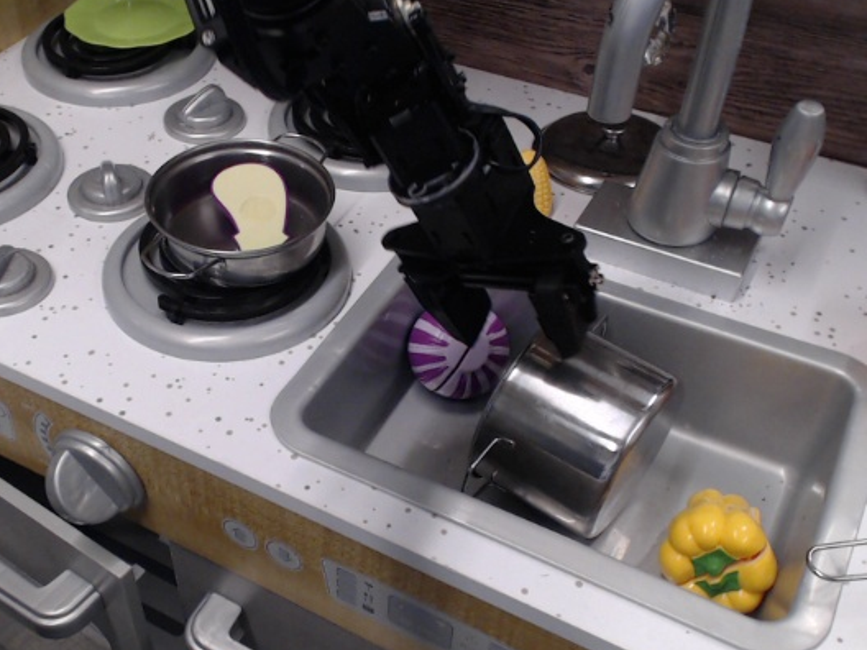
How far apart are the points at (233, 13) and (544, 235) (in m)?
0.17
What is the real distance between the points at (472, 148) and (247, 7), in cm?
13.4
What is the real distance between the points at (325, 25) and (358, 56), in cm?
2.9
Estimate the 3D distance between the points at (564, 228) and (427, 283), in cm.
7.2
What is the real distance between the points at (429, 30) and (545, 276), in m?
0.12
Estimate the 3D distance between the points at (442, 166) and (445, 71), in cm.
4.0
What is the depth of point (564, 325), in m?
0.43
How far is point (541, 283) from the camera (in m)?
0.42
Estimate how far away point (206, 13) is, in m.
0.30
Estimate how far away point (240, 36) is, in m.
0.30
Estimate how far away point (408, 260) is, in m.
0.47
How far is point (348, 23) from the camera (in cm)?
30.7
